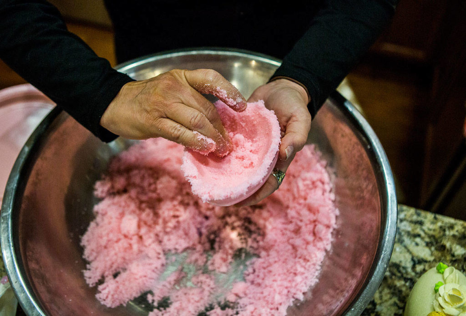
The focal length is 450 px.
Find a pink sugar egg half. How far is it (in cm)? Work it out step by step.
Location: (240, 159)
Edges: (202, 200), (272, 111)
Span in the image = √((272 − 202)² + (200 − 111)²) = 113 px
Actual span ≈ 12.5 cm
Distance from the camera = focal length × actual span / span in the image = 450 × 12.5 / 113 = 49.8 cm
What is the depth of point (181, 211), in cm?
62.5
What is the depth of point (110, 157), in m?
0.660
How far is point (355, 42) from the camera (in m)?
0.575
